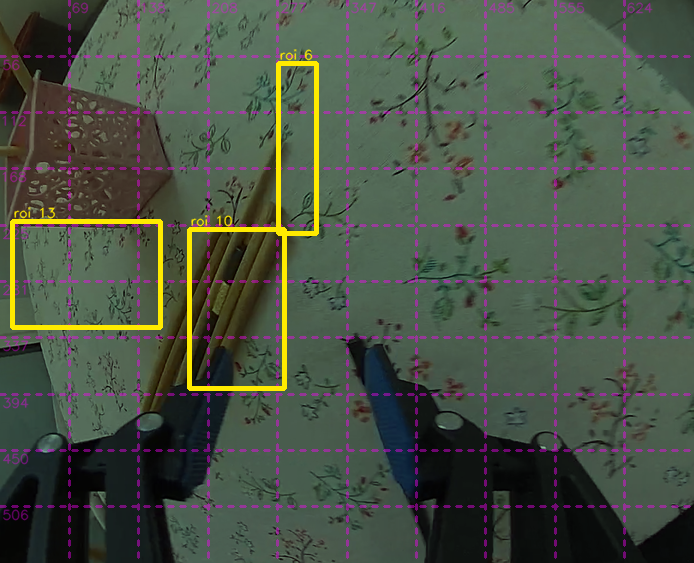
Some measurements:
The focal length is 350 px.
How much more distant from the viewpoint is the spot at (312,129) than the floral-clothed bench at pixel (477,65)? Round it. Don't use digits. Three centimetres
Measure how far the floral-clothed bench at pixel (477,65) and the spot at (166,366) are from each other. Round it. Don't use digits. Twenty-five centimetres
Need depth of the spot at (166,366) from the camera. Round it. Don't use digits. Twenty-one centimetres
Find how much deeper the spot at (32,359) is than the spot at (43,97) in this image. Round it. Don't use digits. Twenty-three centimetres
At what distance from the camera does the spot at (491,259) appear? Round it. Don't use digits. Thirteen centimetres
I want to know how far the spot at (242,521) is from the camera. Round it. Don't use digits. Twenty centimetres
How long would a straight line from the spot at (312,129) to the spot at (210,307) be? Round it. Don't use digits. Eleven centimetres
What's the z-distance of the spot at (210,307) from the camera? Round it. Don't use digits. Nineteen centimetres
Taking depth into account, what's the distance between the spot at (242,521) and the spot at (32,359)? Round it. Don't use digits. Forty-two centimetres
